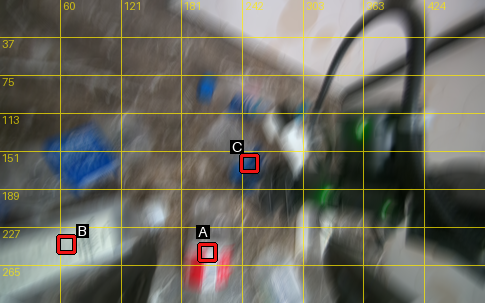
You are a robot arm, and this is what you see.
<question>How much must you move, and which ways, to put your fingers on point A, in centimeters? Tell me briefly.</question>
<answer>Approximately 3.8 cm left, 10.5 cm down and 7.1 cm forward.</answer>
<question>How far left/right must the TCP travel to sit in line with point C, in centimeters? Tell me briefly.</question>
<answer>Estimate: 1.9 cm right.</answer>
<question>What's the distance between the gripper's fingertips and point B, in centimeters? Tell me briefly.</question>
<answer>Around 15.8 cm to point B.</answer>
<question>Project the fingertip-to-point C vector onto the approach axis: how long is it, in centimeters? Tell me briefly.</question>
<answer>Roughly 18.6 cm.</answer>
